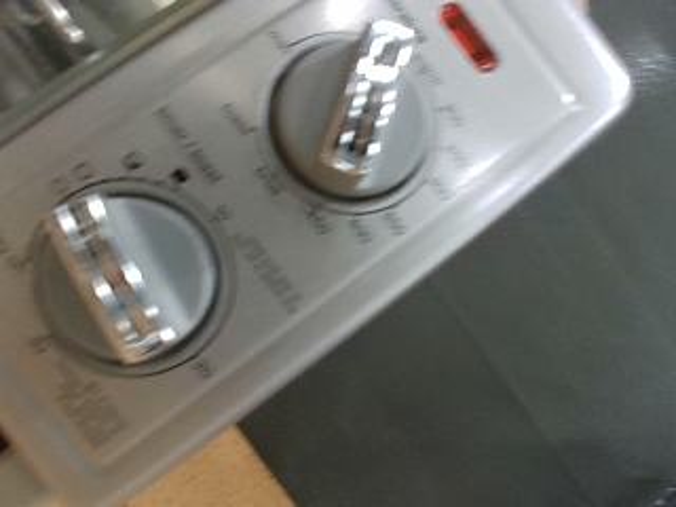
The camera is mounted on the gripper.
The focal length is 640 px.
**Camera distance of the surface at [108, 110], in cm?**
14.3 cm.

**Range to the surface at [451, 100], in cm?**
15.6 cm.

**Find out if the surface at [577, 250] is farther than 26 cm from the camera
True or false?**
True.

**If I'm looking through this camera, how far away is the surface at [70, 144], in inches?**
5.6 in.

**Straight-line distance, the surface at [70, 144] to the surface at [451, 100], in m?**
0.088 m.

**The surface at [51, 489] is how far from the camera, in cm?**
14.1 cm.

